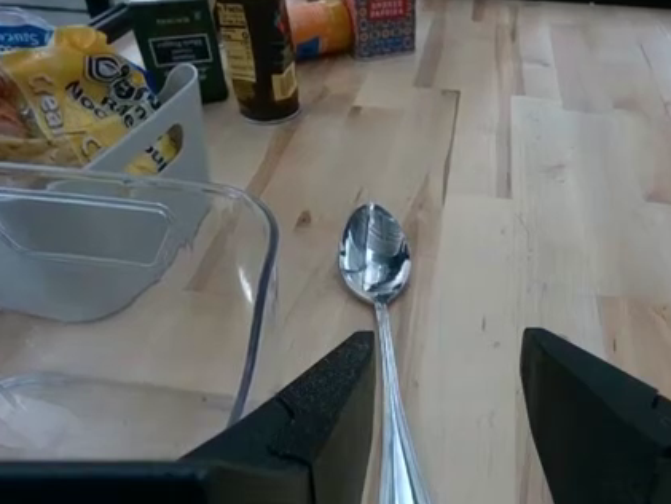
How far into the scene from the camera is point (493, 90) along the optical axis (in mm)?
440

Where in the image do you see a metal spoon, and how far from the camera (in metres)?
[376, 271], 0.266 metres

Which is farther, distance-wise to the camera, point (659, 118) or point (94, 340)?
point (659, 118)

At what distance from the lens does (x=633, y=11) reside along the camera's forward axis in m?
0.579

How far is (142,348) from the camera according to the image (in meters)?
0.259

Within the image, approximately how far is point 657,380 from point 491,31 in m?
0.446

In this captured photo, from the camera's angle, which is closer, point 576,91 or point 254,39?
point 254,39

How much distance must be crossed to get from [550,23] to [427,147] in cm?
31.0

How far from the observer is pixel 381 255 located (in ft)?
0.886

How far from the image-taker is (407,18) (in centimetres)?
48.7

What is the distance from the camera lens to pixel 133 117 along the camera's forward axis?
274mm

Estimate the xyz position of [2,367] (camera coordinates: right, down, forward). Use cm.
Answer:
(-15.3, 5.4, 25.8)

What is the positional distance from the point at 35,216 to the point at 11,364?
0.084m

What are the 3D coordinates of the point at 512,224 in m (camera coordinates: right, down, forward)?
(0.109, -0.017, 0.307)

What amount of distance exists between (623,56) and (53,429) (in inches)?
21.59

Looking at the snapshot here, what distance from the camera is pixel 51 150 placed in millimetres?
240

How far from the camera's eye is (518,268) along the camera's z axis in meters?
0.278

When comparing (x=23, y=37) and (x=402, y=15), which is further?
(x=402, y=15)
